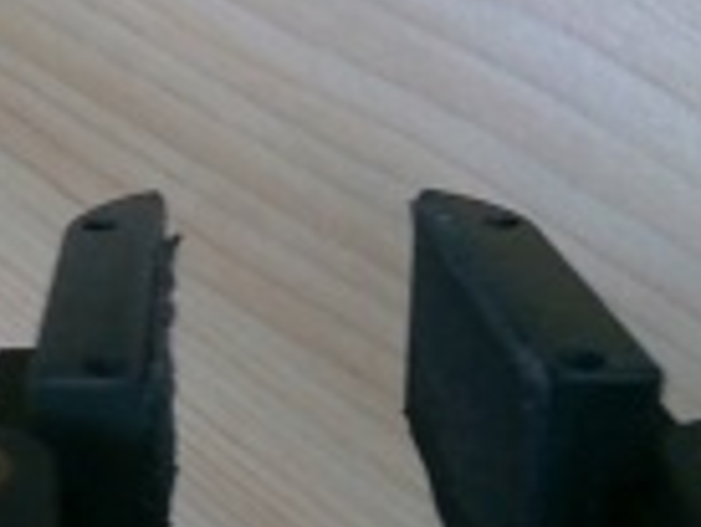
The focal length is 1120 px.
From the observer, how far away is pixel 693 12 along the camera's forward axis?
203mm

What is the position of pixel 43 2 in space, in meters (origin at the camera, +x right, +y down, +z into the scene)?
(-0.055, -0.047, 0.192)

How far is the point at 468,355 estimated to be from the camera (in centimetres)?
8.9

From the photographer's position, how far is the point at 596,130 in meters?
0.20

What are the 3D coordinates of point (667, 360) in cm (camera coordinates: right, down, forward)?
(5.3, 1.6, 19.9)

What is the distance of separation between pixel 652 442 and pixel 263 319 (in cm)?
12.2

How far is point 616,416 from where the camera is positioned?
7.6 cm

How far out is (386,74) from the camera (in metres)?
0.20

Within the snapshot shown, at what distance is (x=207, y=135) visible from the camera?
0.19m

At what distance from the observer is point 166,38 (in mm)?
194

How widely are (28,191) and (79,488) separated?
0.12 metres

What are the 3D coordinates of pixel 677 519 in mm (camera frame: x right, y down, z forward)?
(19, 15, 71)

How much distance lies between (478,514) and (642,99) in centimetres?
13.0

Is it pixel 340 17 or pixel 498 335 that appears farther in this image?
pixel 340 17

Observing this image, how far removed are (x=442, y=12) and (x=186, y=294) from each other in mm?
67

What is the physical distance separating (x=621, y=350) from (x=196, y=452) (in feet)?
0.41

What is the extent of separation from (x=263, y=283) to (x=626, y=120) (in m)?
0.07

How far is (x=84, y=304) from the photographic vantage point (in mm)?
84

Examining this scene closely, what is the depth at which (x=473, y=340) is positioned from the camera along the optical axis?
0.09m
